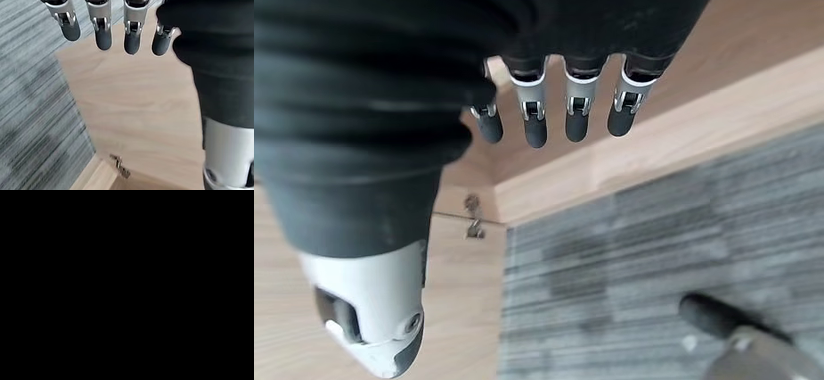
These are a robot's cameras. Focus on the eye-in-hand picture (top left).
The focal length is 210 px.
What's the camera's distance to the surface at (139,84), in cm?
~45.7 centimetres
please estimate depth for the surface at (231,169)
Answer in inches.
~3.0 inches
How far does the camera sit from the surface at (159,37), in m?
~0.153 metres
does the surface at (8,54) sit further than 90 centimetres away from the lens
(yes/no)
No
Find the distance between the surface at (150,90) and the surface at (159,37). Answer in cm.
~29.3 centimetres
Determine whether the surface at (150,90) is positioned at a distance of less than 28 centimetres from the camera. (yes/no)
No
